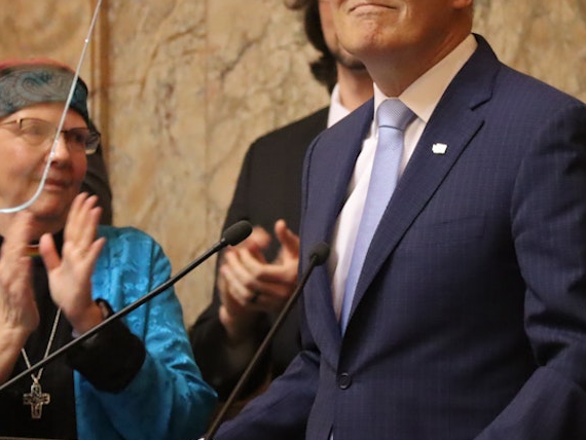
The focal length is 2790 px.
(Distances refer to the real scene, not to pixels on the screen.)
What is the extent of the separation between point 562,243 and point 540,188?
0.55ft

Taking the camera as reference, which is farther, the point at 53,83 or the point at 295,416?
the point at 295,416

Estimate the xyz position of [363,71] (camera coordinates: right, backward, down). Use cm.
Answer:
(22, -869, -46)

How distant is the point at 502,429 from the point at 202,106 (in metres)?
5.74

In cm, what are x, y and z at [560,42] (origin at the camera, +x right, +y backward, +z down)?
(87, -908, -58)

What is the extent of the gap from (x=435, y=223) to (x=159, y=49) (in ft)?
18.0

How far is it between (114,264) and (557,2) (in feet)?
9.40

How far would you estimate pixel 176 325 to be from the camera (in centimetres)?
673

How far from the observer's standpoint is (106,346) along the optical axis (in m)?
6.21

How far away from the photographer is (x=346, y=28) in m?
5.47

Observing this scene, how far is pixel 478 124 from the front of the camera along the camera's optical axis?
5.18m

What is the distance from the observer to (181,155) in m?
10.3

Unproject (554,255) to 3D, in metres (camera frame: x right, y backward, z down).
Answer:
(0.44, -4.73, 0.06)

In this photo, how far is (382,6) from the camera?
213 inches

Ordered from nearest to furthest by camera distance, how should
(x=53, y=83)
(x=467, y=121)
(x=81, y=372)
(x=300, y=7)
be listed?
(x=53, y=83), (x=467, y=121), (x=81, y=372), (x=300, y=7)

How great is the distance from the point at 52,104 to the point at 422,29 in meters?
1.30

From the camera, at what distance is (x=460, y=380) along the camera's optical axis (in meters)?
4.95

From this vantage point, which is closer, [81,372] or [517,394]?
[517,394]

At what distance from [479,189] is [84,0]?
81 cm

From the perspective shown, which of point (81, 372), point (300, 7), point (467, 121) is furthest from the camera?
point (300, 7)

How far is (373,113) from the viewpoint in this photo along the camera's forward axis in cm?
580

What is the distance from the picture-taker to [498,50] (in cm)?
920

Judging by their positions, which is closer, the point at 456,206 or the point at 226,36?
the point at 456,206
